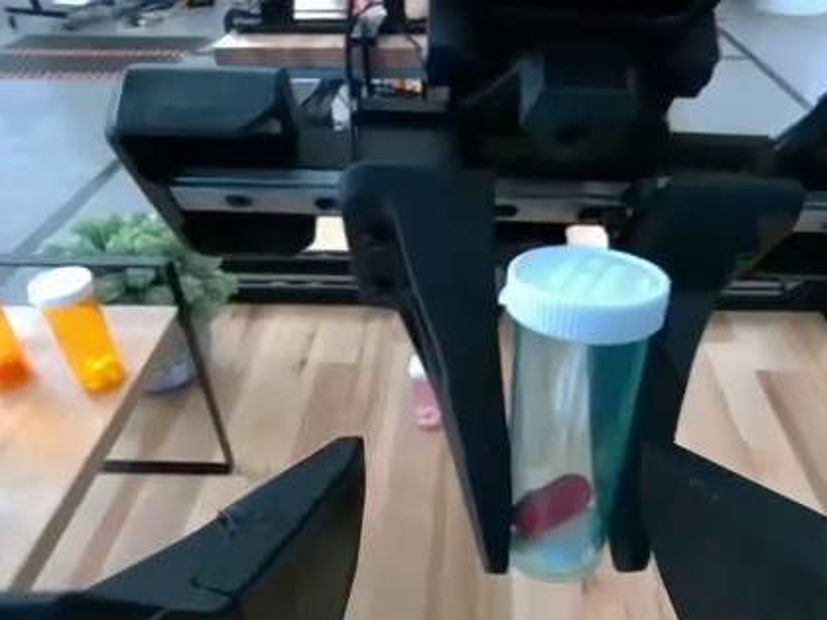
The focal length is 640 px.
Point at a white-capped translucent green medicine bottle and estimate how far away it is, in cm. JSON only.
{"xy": [585, 294], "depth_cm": 9.9}
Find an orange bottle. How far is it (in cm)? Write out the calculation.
Position in the image: (62, 286)
Edge pixels: (54, 270), (96, 393)
Size in the image = sqrt((96 - 54)**2 + (393 - 270)**2) = 130 px
True size ~ 6.5 cm
Distance from the camera = focal length * true size / size in the image = 640 * 6.5 / 130 = 32.0 cm
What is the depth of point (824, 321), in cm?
61.0
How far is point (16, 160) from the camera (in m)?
2.94
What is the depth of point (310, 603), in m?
0.07
